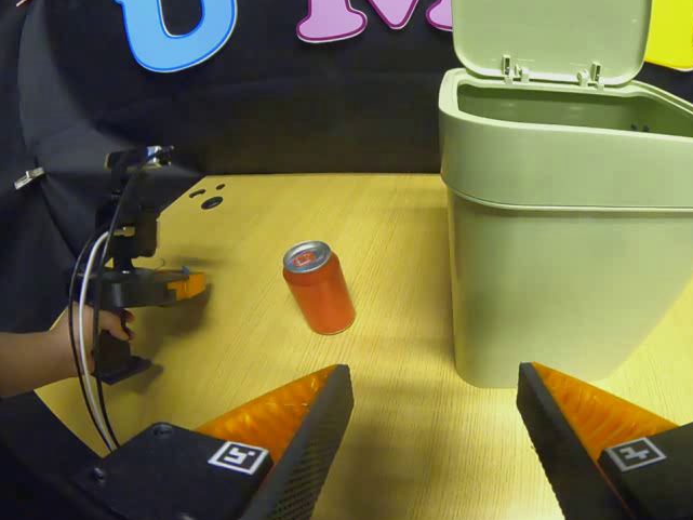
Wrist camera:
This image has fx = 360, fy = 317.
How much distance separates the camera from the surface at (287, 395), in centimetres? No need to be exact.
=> around 12 centimetres
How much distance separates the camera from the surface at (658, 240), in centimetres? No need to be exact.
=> around 13 centimetres
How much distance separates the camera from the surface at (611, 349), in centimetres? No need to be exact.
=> around 22 centimetres
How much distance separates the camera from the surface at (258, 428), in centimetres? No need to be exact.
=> around 10 centimetres
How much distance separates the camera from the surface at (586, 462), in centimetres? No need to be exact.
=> around 6 centimetres
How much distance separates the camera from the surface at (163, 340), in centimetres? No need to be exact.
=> around 44 centimetres
